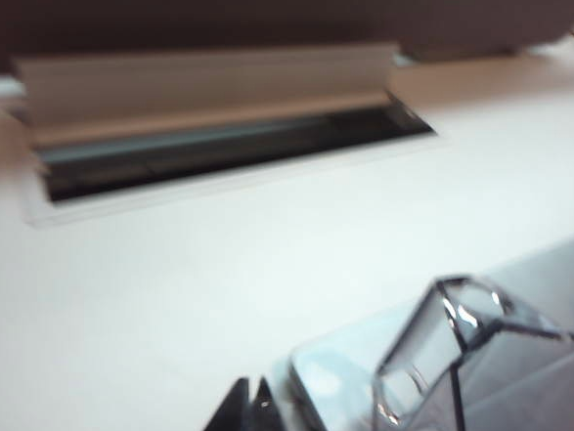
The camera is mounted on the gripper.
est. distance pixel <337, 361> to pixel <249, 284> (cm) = 7.9
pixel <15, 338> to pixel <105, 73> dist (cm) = 21.1
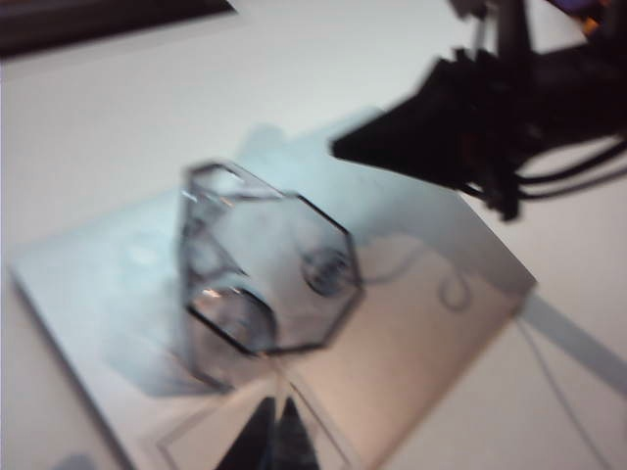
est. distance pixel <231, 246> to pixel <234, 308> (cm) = 4.5
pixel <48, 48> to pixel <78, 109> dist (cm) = 6.7
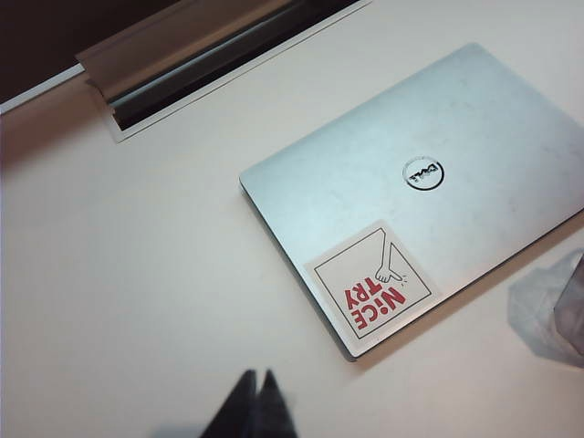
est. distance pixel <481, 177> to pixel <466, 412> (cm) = 21.7
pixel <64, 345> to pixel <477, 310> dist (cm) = 39.7
